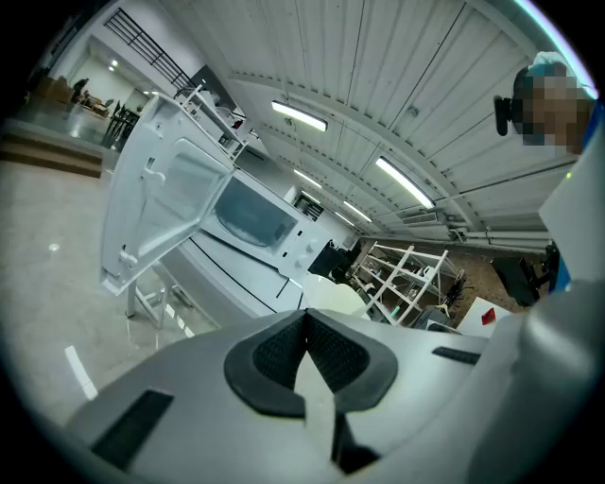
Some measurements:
**Question:** How far away does the point at (279, 360) sit from the point where this was shot (cm)?
**Answer:** 7 centimeters

**Question:** Say which is nearer to the lens: the point at (202, 238) or the point at (334, 160).
**Answer:** the point at (202, 238)

**Question:** Guess how far the point at (178, 320) is from the lens. Use cm.
**Answer:** 72 centimeters

**Question:** Which of these two is further from the camera: the point at (323, 218), the point at (398, 268)?
**Answer:** the point at (323, 218)

